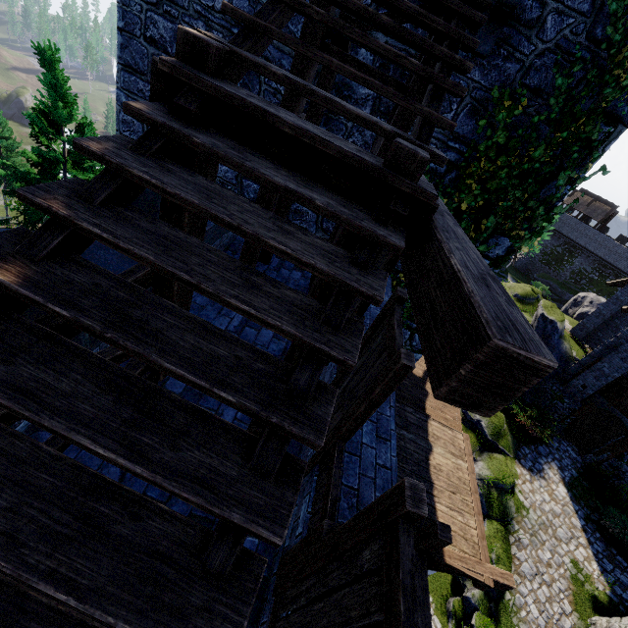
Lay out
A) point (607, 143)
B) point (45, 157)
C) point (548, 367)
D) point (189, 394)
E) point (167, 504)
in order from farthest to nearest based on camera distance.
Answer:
point (45, 157) > point (607, 143) > point (189, 394) > point (167, 504) > point (548, 367)

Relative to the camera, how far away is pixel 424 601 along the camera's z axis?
637 cm

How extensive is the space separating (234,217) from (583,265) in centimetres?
6341

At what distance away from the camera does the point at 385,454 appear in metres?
3.80

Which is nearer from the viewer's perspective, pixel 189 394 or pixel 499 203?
pixel 189 394

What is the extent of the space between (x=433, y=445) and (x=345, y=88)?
9512mm

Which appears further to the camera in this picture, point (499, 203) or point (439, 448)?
point (439, 448)

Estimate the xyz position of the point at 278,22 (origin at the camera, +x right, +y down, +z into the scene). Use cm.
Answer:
(-28, -226, 243)

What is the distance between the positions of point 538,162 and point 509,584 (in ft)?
30.1

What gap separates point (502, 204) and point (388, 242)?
580 cm

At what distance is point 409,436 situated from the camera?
9438 mm

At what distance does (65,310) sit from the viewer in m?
1.33

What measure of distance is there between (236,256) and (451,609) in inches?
578

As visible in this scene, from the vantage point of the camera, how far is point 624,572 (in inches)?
505

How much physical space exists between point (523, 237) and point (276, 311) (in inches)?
274

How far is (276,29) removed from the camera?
2131 millimetres

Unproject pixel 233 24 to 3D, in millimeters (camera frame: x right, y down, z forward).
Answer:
(-1541, -5519, 5977)

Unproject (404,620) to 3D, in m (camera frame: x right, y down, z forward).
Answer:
(0.37, 1.26, 1.29)

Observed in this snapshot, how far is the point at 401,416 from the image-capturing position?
9.92 meters

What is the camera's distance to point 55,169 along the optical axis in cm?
1423

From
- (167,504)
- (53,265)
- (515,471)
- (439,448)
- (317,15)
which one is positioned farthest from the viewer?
(515,471)

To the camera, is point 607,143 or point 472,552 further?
point 472,552

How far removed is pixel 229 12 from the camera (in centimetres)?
212
